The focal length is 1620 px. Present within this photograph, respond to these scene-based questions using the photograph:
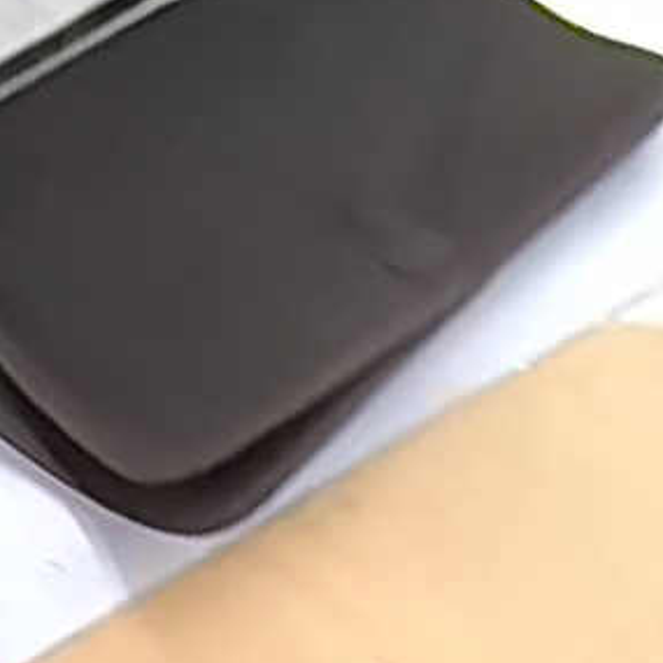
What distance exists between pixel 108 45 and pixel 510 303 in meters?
0.14

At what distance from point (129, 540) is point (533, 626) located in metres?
0.11

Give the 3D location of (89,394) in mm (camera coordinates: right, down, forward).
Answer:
(-67, 17, 442)

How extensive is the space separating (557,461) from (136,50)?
0.571ft

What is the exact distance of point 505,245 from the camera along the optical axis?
0.48 meters

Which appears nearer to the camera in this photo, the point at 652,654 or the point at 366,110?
the point at 652,654

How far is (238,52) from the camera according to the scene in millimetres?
493

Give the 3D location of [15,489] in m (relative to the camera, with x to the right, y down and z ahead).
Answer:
(-0.089, 0.044, 0.448)

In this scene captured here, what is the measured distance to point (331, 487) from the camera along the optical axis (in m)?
0.45

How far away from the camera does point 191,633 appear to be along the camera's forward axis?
0.43m

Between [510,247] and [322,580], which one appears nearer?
[322,580]

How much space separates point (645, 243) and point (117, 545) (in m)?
0.19

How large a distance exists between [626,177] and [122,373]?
176 millimetres

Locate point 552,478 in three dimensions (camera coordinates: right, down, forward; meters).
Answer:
(0.062, 0.042, 0.466)

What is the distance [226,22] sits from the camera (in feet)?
1.63

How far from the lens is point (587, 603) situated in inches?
17.59

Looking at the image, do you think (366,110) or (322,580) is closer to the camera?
(322,580)

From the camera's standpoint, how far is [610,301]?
0.49 m

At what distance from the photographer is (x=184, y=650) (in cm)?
42.4

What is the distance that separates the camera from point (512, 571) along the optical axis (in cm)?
44.8

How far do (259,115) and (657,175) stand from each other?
0.420ft
